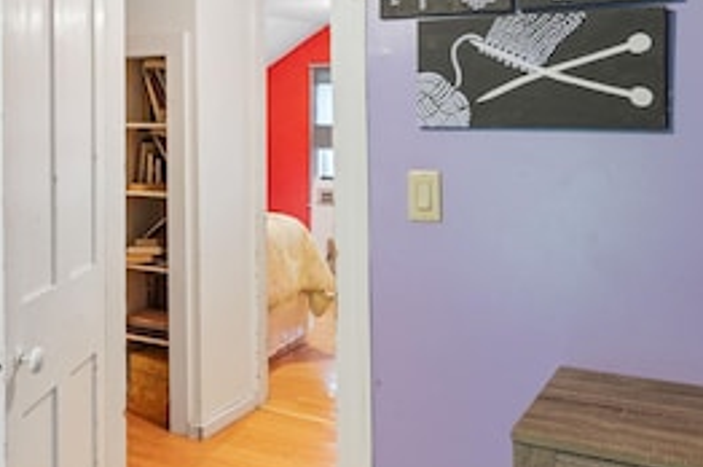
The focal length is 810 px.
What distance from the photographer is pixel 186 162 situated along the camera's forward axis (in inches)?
139

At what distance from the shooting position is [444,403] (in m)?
2.13

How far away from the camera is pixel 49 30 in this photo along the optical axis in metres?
1.89

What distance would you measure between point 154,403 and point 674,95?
262cm

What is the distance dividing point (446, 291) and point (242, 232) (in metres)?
2.02

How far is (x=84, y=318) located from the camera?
220 cm

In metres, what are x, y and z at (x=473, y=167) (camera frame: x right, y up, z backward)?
(0.28, 0.16, -2.06)

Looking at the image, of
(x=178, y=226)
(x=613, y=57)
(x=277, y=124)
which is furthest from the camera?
(x=277, y=124)

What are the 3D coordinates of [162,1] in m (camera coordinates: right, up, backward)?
(-0.86, 1.06, -3.52)

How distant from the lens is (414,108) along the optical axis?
208 cm

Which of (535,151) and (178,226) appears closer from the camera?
(535,151)

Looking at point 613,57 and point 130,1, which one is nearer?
point 613,57

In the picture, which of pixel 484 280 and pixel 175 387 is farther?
pixel 175 387

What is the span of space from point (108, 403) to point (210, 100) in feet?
5.37

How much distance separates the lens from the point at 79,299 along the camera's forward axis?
7.04 feet

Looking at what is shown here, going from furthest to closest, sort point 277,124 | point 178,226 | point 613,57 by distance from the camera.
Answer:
1. point 277,124
2. point 178,226
3. point 613,57

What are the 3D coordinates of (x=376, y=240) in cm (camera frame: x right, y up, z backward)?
(5, -1, -214)

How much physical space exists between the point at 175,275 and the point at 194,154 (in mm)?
547

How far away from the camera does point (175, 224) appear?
3.56 metres

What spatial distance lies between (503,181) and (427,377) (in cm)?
52

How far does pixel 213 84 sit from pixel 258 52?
508 millimetres

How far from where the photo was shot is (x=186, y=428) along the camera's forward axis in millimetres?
3575

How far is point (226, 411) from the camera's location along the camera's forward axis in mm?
3772
